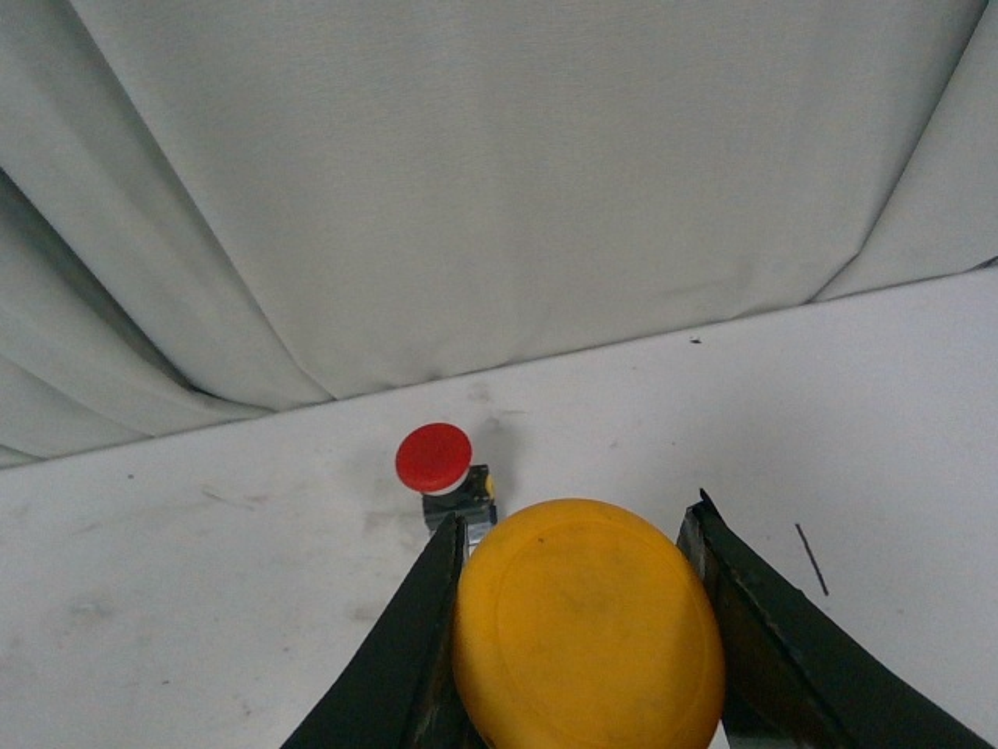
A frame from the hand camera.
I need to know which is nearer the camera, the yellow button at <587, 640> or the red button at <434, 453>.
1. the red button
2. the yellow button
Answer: 2.
